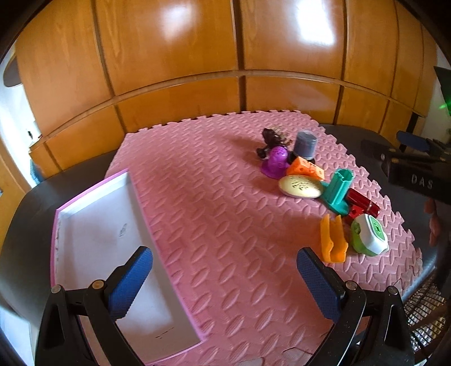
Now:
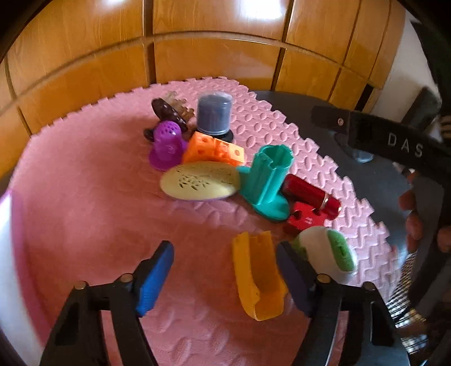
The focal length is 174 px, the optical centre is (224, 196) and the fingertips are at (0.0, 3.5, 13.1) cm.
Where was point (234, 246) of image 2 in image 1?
[321, 223]
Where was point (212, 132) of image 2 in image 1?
[305, 157]
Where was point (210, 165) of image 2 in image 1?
[307, 177]
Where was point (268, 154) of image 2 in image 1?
[340, 173]
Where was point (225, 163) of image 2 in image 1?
[314, 178]
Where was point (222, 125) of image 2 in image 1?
[310, 153]
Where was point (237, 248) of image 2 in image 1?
[322, 224]
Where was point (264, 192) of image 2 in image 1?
[336, 196]
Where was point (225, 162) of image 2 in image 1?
[313, 177]
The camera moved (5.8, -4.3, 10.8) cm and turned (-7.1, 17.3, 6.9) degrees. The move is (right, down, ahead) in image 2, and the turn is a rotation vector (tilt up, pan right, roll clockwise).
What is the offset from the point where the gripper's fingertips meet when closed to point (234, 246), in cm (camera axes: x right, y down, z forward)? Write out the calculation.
Match in image 1: (321, 223)
Lens distortion: significant, but it mostly cancels in the depth
Without the rotation = (321, 223) rotated by (7.1, -17.3, -6.9) degrees = (261, 192)
Shift in y = 192 - 246 = -54 px
Pixels from centre = 192 - 196 = -4 px
Depth = (focal length · move down - pixels from centre · move ahead) / shift = (174 · (-4.3) - (-4) · 10.8) / (-54) = (-748.2 - (-43.2)) / (-54) = -705 / (-54) = 13.1 cm
Right of the camera = (x - centre x) · depth / focal length = (234 - 224) · 13.1 / 174 = 0.8 cm
Down from the camera = (y - centre y) · depth / focal length = (246 - 196) · 13.1 / 174 = 3.8 cm
From the fingertips = (right, down, depth) - fingertips = (0.8, 3.8, 13.1) - (0.0, 3.5, 13.1) = (0.8, 0.3, 0.0) cm
Between the fingers? yes
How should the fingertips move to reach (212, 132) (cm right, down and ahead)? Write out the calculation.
Match in image 1: (305, 157)
Lens distortion: too large to triangulate
Depth ≈ 19.6 cm
Right of the camera ≈ -1.4 cm
Down from the camera ≈ -7.6 cm
From the fingertips = (right, down, depth) - fingertips = (-1.4, -7.6, 19.6) - (0.0, 3.5, 13.1) = (-1.4, -11.1, 6.5) cm
Between the fingers? no
